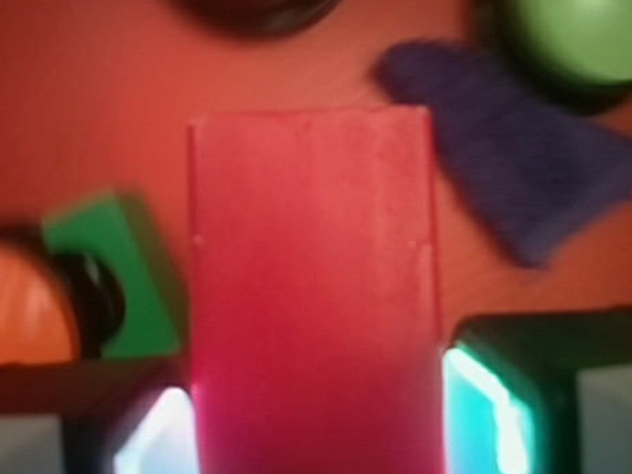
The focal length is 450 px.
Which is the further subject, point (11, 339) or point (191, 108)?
point (191, 108)

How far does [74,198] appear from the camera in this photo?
0.176 m

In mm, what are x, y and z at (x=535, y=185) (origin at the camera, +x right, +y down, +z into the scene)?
(86, -20, 172)

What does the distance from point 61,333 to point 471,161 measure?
159mm

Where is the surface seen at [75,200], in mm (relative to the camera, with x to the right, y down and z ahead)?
(-96, -14, 176)

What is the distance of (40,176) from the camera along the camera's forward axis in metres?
0.175

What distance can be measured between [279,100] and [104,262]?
0.292ft

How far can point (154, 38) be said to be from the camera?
6.79 inches

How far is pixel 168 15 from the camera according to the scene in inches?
6.76

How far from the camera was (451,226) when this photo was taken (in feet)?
0.604

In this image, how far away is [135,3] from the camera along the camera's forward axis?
0.561ft

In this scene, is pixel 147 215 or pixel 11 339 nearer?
pixel 11 339

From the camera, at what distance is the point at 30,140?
17.4cm

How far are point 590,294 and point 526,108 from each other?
0.286 ft

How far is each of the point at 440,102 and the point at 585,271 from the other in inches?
3.84

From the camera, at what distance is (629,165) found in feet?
0.574

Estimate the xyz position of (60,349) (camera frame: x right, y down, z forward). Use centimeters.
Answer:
(-8.6, 3.8, 14.8)

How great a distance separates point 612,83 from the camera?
0.517 ft

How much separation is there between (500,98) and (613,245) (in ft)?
0.279

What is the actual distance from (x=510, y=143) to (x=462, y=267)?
53 millimetres

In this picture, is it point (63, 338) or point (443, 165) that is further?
point (443, 165)
